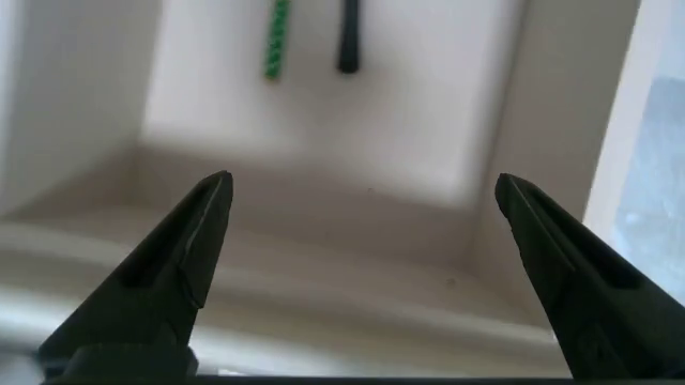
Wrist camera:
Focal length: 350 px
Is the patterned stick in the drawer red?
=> No, it's green.
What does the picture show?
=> A black two-fingered gripper is above an open, pale drawer holding the ends of two thin items, one green and patterned and the other black.
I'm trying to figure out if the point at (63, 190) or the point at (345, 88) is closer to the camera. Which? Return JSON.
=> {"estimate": "point at (63, 190)"}
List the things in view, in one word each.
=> drawer, gripper, sticks
